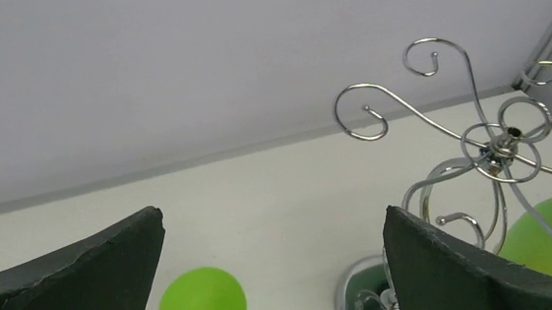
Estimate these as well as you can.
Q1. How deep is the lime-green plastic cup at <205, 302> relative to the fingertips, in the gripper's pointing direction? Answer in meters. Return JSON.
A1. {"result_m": 0.072}

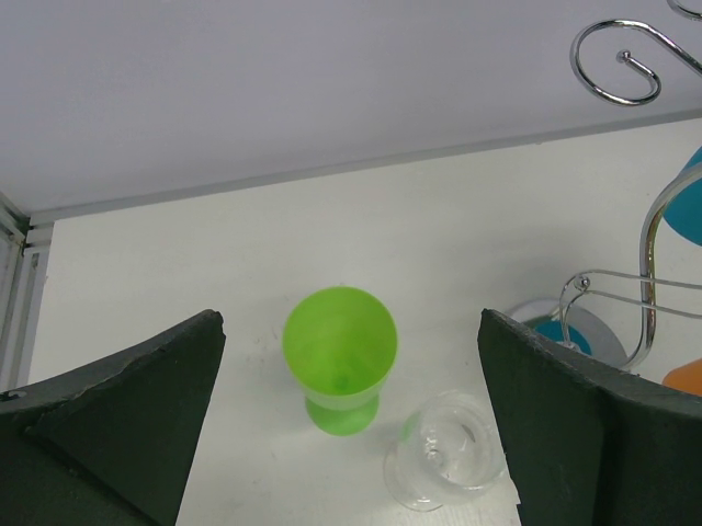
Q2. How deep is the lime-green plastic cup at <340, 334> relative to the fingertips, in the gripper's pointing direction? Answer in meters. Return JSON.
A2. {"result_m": 0.110}

